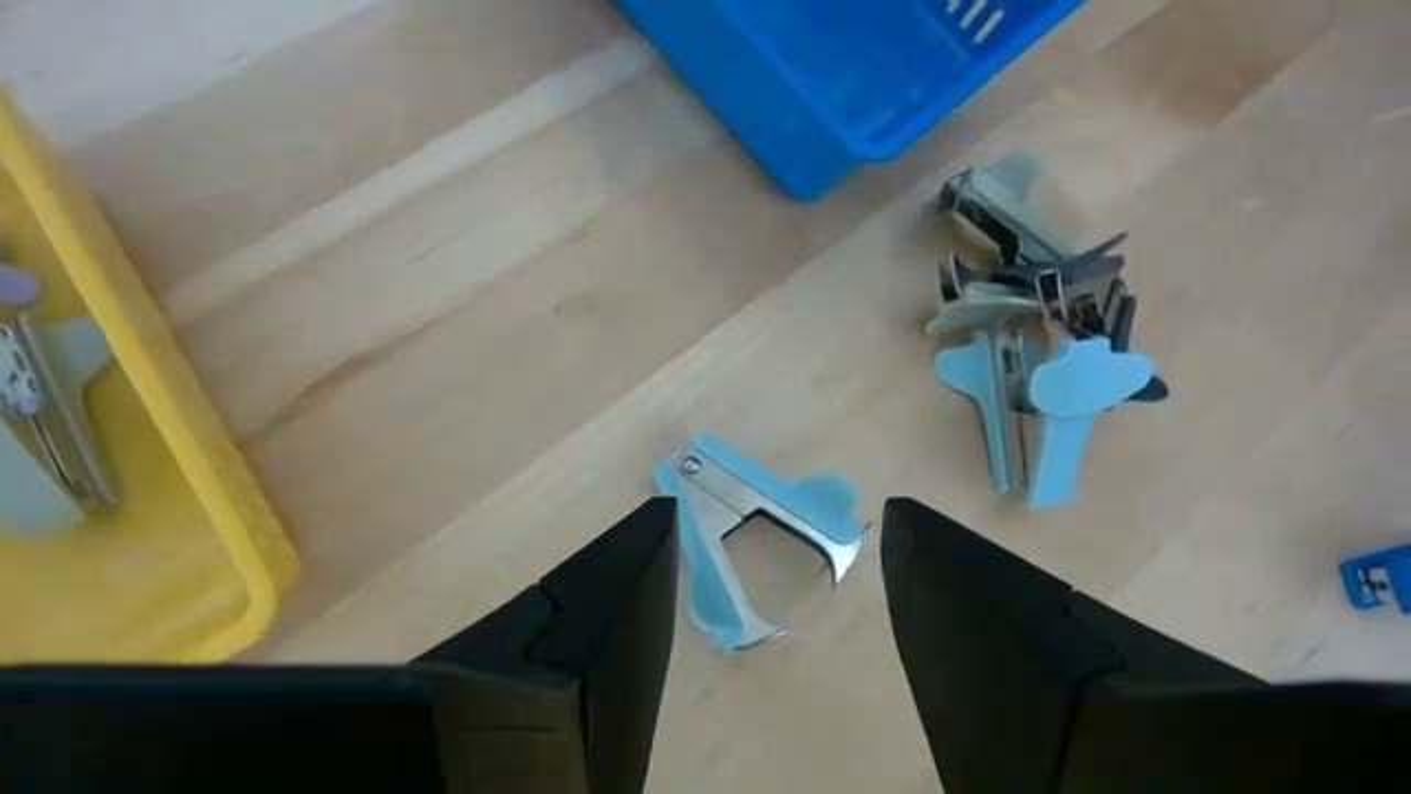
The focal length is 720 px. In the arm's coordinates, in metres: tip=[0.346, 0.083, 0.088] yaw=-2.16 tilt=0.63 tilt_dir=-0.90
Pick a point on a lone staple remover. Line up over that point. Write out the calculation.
Lone staple remover: pixel (735, 490)
Where the gripper would land: (677, 553)
Offset right in the picture ≈ 0.012 m
Offset up in the picture ≈ 0.016 m
Picture right, in the arm's axes = (cos(yaw), sin(yaw)) = (cos(-2.16), sin(-2.16)) = (-0.556, -0.831)
Picture up, in the arm's axes = (-sin(yaw), cos(yaw)) = (0.831, -0.556)
Move = offset right × picture right + offset up × picture up = 0.012 × (-0.556, -0.831) + 0.016 × (0.831, -0.556) = (0.007, -0.019) m
New position = tip + move = (0.346, 0.083) + (0.007, -0.019) = (0.353, 0.064) m
Length of the move = √(0.007² + (-0.019)²) = 0.02025 m
Lined up before the move (within 0.02 m)? 0.02025 ≥ 0.02, so no
